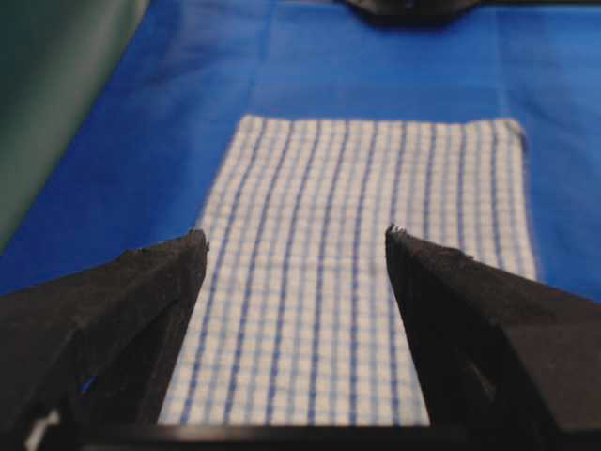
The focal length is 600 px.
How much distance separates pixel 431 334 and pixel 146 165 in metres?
0.462

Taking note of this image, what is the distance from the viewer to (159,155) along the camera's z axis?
0.569 metres

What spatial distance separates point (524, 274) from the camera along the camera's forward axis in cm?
43.9

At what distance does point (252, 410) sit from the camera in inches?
15.06

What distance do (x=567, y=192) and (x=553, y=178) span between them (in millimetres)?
18

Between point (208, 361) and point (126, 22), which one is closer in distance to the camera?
point (208, 361)

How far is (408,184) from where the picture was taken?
0.516 m

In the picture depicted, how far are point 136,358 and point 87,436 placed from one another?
0.037 m

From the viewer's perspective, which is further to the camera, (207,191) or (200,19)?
(200,19)

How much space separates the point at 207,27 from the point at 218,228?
0.347 m

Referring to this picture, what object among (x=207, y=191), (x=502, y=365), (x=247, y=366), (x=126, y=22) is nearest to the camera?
(x=502, y=365)

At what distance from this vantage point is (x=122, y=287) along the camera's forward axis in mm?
113

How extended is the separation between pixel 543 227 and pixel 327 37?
35.5cm

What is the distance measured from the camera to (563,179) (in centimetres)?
50.5

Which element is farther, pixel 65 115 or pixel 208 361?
pixel 65 115

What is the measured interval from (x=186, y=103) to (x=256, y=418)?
0.361 m

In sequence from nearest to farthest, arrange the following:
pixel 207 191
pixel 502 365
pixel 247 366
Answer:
1. pixel 502 365
2. pixel 247 366
3. pixel 207 191

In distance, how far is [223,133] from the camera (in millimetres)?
585

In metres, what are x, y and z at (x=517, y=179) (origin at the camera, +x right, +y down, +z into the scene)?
(0.195, -0.036, 0.510)

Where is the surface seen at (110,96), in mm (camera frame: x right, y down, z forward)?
(-194, -136, 646)

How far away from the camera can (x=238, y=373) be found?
0.402 meters

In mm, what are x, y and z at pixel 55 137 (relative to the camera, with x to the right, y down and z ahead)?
(-223, -80, 568)

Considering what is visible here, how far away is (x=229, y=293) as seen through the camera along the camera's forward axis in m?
0.449
